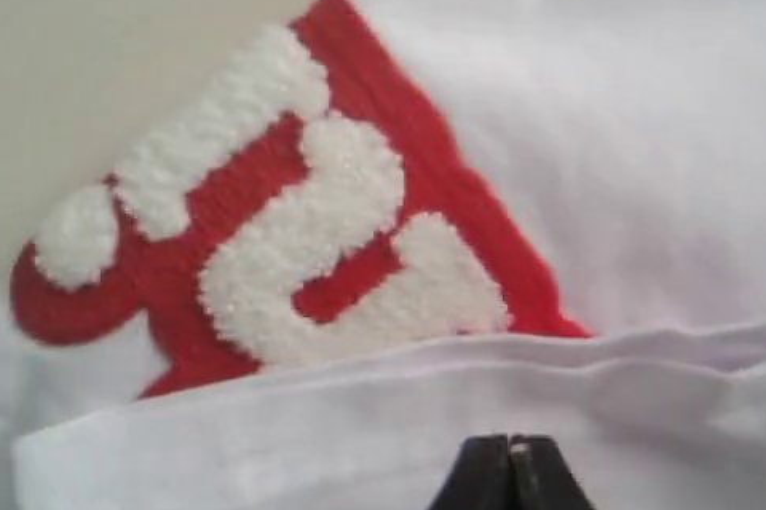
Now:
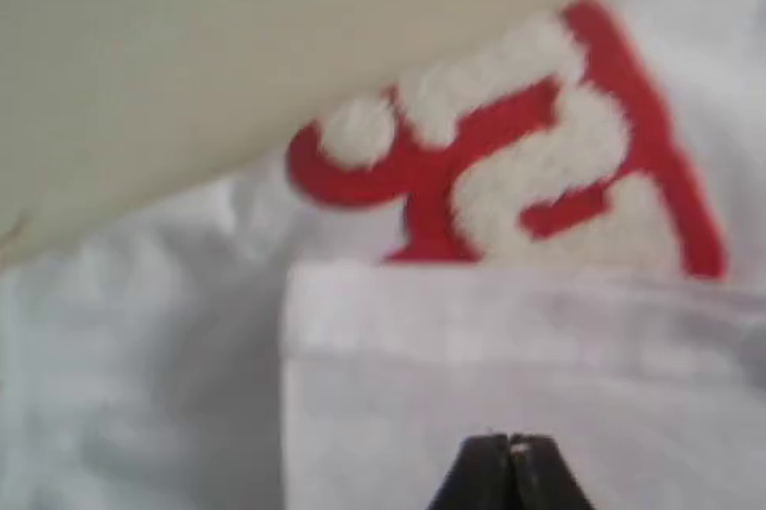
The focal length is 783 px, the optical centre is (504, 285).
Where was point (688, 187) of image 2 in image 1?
[489, 216]
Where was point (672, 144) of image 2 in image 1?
[460, 166]
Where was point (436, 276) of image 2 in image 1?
[205, 398]
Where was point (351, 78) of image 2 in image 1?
[48, 177]
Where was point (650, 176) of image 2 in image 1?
[440, 212]
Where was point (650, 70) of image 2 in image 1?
[414, 80]
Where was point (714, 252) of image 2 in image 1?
[535, 290]
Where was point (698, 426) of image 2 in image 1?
hidden
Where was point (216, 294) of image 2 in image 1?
out of view
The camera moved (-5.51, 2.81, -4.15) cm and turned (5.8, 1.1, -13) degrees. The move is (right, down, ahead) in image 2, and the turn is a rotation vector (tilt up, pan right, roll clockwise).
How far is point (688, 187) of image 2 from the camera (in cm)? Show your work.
In image 1: (489, 216)
Lens distortion: small
With the camera's turn undone = (489, 216) rotated by (-5.8, -1.1, 13) degrees = (481, 291)
Parallax in x = 481 − 688 = -207 px
Pixels from centre = 481 − 504 = -23 px
Depth = (focal length × move right − pixels from centre × move ahead) ÷ parallax = (783 × (-5.51) − (-23) × (-4.15)) ÷ (-207) = (-4314.33 − 95.45) ÷ (-207) = -4409.78 ÷ (-207) = 21.3 cm
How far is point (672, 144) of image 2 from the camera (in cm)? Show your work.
In image 1: (460, 166)
Lens distortion: small
With the camera's turn undone = (460, 166) rotated by (-5.8, -1.1, 13) degrees = (464, 237)
Parallax in x = 464 − 672 = -208 px
Pixels from centre = 464 − 504 = -40 px
Depth = (focal length × move right − pixels from centre × move ahead) ÷ parallax = (783 × (-5.51) − (-40) × (-4.15)) ÷ (-208) = (-4314.33 − 166) ÷ (-208) = -4480.33 ÷ (-208) = 21.5 cm
